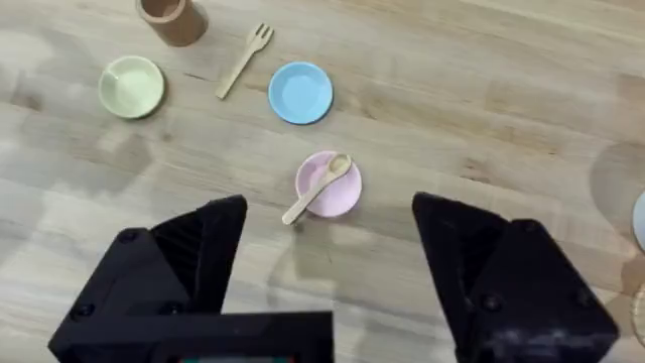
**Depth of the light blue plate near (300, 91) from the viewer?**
457 mm

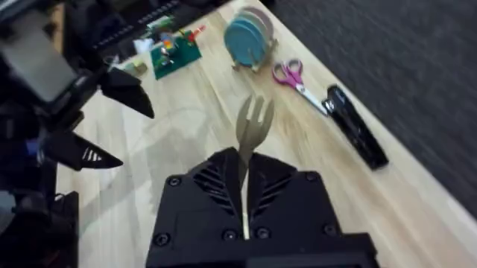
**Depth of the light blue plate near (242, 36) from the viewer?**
669 mm

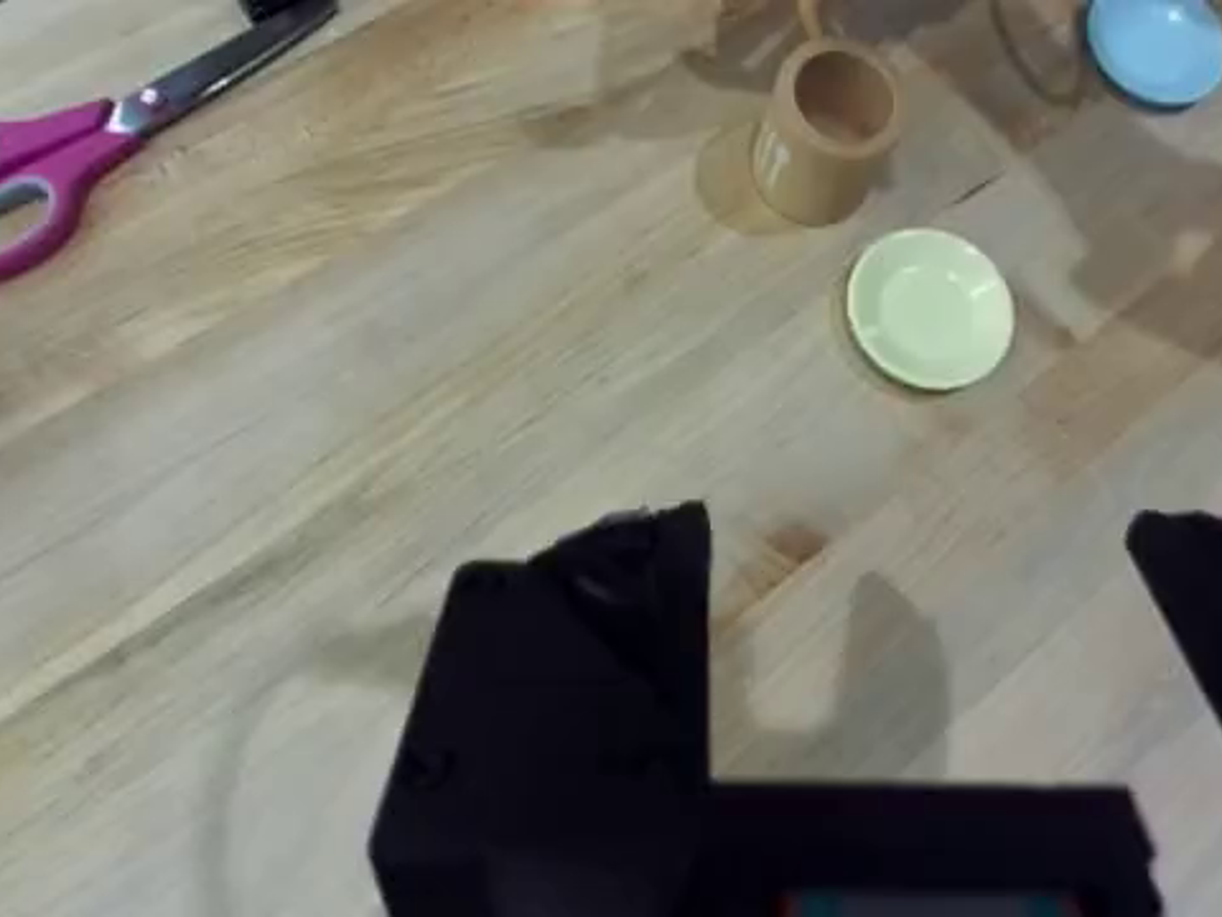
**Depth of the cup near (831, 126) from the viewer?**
422 mm

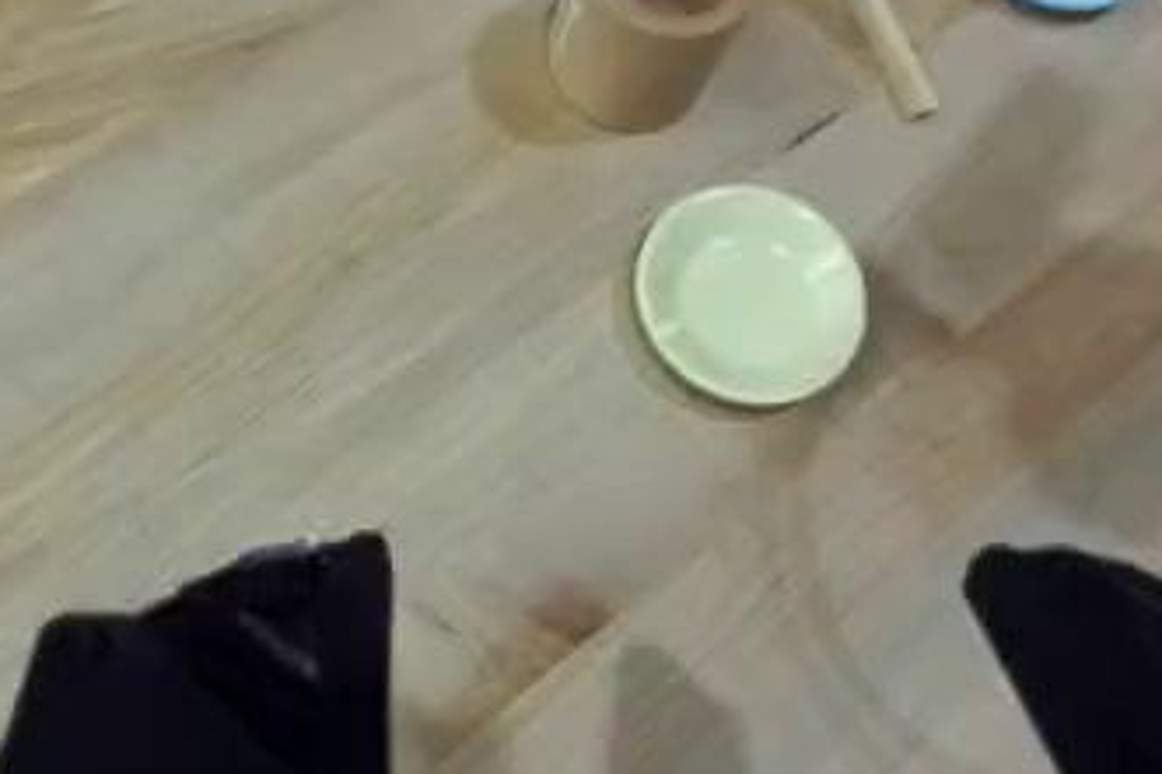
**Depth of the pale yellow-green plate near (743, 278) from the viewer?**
436 mm

